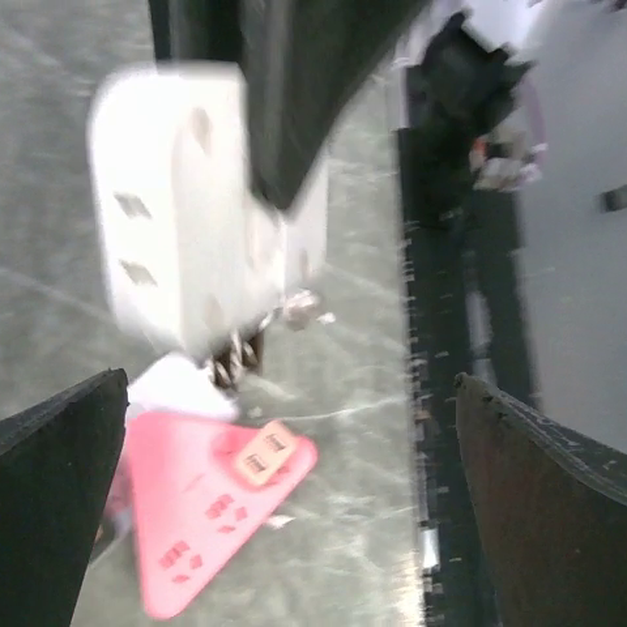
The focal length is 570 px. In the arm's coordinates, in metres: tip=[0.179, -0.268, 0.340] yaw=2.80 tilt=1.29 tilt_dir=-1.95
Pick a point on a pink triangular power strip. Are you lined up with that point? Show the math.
Pink triangular power strip: at (201, 510)
Spot straight below the gripper: (255, 483)
Error right in the picture ≈ -0.034 m
Error up in the picture ≈ -0.013 m
Picture right, in the arm's axes = (cos(yaw), sin(yaw)) = (cos(2.80), sin(2.80)) = (-0.942, 0.335)
Picture up, in the arm's axes = (-sin(yaw), cos(yaw)) = (-0.335, -0.942)
Move = error right * picture right + error up * picture up = -0.034 * (-0.942, 0.335) + (-0.013) * (-0.335, -0.942) = (0.036, 0.001) m
Target = tip + move = (0.179, -0.268) + (0.036, 0.001) = (0.215, -0.267) m
Distance to move = sqrt(0.036^2 + 0.001^2) = 0.036 m
Lined up (within 0.02 m)? 0.036 >= 0.02, so no
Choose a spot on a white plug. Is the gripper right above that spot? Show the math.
White plug: at (209, 257)
Spot straight below the gripper: (255, 483)
Error right in the picture ≈ -0.020 m
Error up in the picture ≈ 0.009 m
Picture right, in the arm's axes = (cos(yaw), sin(yaw)) = (cos(2.80), sin(2.80)) = (-0.942, 0.335)
Picture up, in the arm's axes = (-sin(yaw), cos(yaw)) = (-0.335, -0.942)
Move = error right * picture right + error up * picture up = -0.020 * (-0.942, 0.335) + 0.009 * (-0.335, -0.942) = (0.016, -0.015) m
Target = tip + move = (0.179, -0.268) + (0.016, -0.015) = (0.195, -0.283) m
Distance to move = sqrt(0.016^2 + (-0.015)^2) = 0.022 m
Lined up (within 0.02 m)? 0.022 >= 0.02, so no
